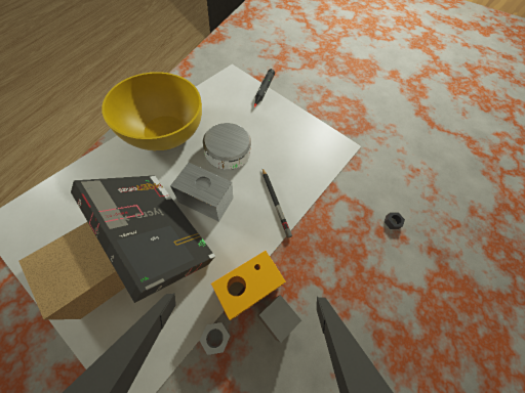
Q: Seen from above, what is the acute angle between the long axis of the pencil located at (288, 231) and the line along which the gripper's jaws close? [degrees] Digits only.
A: 70
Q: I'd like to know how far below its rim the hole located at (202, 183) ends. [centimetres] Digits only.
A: 0.3
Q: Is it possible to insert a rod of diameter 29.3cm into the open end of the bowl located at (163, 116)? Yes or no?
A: No
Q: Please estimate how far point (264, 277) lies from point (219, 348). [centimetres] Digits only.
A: 9.9
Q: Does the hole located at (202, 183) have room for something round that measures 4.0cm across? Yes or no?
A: No
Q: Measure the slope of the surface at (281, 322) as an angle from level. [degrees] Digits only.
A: 0
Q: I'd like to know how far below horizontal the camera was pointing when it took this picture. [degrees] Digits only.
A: 62
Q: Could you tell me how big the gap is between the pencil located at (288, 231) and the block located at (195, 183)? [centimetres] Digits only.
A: 6.2
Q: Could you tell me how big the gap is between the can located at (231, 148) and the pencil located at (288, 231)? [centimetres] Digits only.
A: 3.0
